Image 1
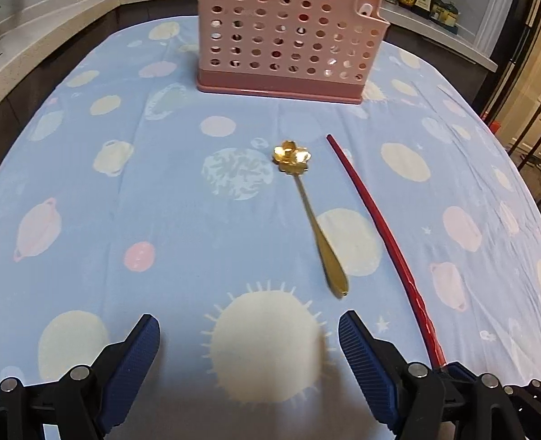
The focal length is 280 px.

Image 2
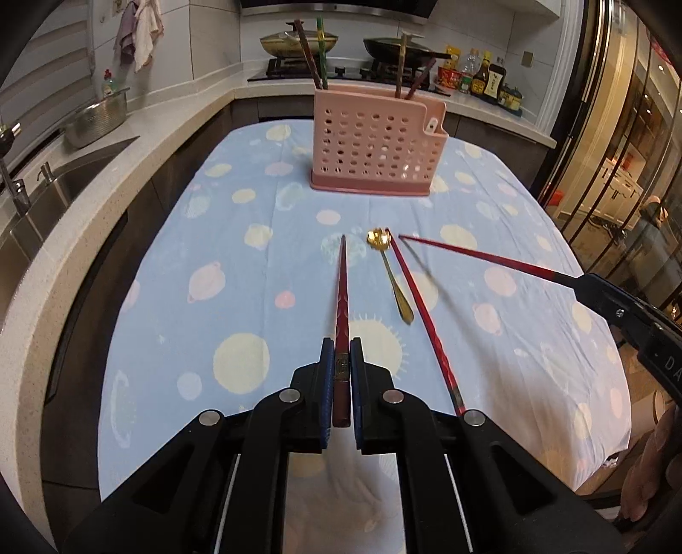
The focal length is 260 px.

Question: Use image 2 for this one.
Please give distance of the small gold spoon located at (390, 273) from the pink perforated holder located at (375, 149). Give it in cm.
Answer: Around 16.5 centimeters.

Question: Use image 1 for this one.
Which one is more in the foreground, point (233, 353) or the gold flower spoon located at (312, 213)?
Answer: Point (233, 353), it seems.

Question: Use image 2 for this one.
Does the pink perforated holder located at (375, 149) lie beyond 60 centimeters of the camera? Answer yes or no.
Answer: no

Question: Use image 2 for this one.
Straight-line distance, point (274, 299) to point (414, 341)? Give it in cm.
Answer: The distance is about 13.6 centimeters.

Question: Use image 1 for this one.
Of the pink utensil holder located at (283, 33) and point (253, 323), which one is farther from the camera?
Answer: I think the pink utensil holder located at (283, 33).

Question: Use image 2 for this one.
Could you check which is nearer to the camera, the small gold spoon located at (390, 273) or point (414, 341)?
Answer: That's point (414, 341).

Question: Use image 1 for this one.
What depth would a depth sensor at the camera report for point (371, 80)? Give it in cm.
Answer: Roughly 33.6 centimeters from the viewpoint.

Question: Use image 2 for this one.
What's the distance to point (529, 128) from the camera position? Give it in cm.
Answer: About 74.2 centimeters.

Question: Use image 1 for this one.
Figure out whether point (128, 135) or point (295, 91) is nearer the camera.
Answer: It's point (128, 135).

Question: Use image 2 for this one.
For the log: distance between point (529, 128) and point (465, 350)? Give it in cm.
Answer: My estimate is 107.6 centimeters.

